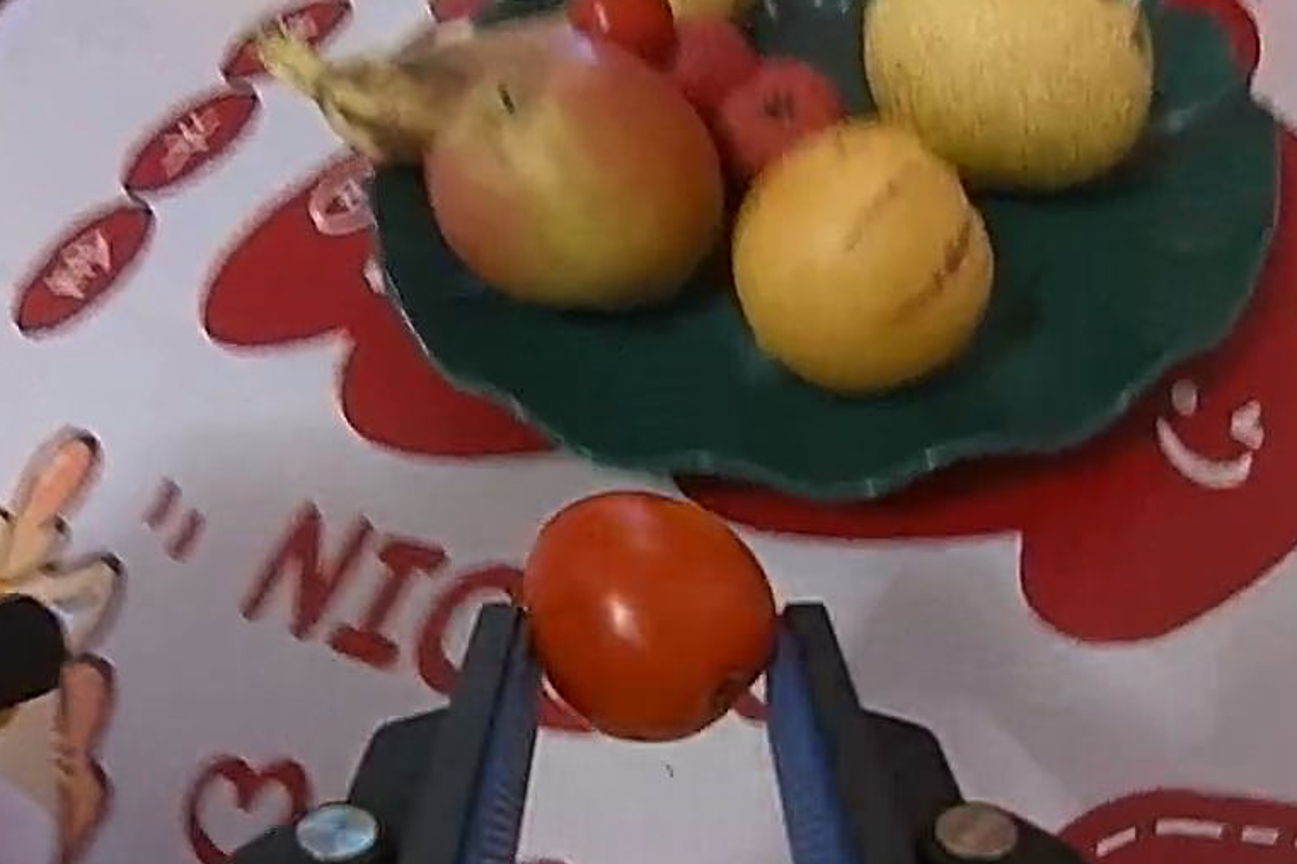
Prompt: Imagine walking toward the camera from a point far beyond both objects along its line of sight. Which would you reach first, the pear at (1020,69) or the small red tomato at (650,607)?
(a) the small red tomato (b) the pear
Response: (b)

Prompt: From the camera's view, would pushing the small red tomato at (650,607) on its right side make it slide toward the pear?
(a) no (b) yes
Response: (a)

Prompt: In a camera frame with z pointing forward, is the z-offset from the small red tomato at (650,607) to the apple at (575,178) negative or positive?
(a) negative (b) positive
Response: (b)

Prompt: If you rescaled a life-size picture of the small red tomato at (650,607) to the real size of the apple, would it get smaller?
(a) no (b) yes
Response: (a)

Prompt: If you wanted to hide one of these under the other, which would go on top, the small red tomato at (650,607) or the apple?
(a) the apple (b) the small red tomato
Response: (a)

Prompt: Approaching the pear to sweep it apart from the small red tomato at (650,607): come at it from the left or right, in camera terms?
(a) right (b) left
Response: (b)

